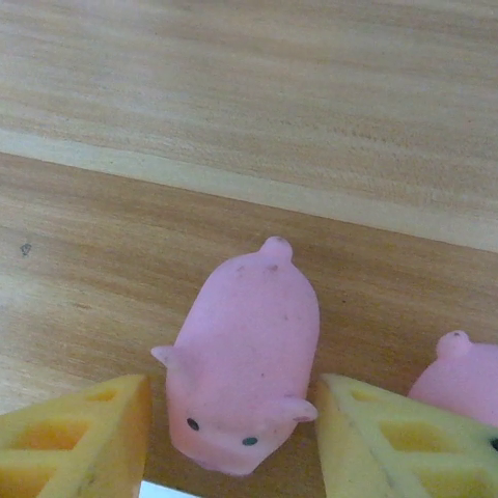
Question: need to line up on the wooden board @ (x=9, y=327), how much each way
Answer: Left: 60 millimeters / up: 5 millimeters

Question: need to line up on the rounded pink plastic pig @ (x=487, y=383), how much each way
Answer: Right: 49 millimeters / up: 14 millimeters

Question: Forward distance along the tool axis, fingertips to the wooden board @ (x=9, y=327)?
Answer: 18 millimeters

